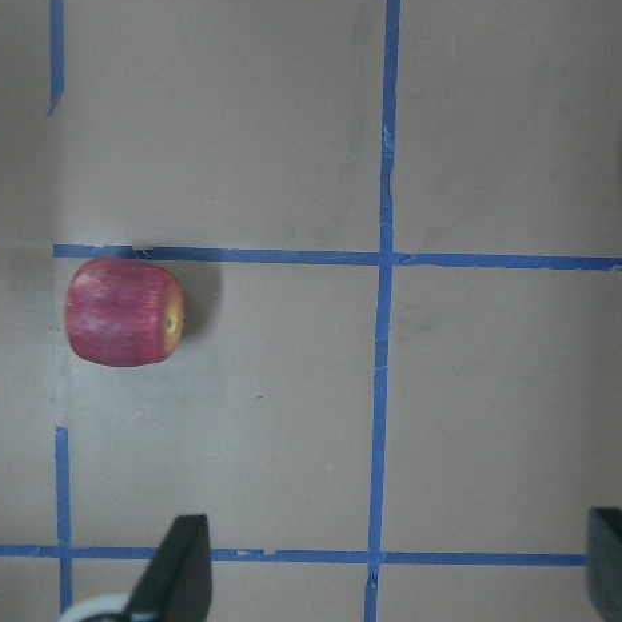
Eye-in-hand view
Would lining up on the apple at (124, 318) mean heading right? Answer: No.
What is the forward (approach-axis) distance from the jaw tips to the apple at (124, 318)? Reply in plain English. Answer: The fingertips would draw level with the apple at (124, 318) after a forward move of 24.8 cm.
